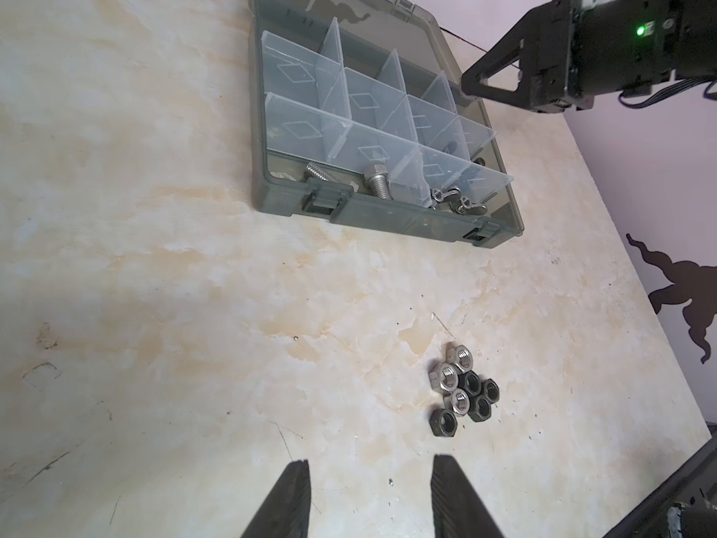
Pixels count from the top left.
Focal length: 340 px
Input: fingertips—the silver nut @ (443,376) distance?
Output: About 9.1 in
